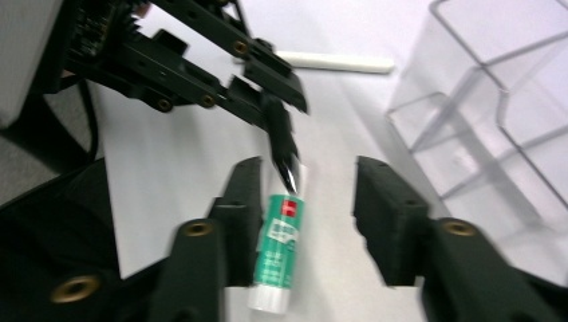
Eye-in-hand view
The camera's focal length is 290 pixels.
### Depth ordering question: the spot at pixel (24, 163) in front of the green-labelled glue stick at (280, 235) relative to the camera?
no

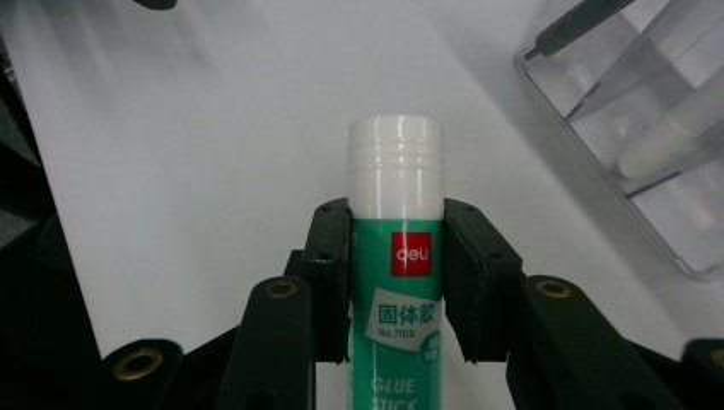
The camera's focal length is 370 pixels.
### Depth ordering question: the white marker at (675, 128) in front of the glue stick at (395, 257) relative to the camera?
no

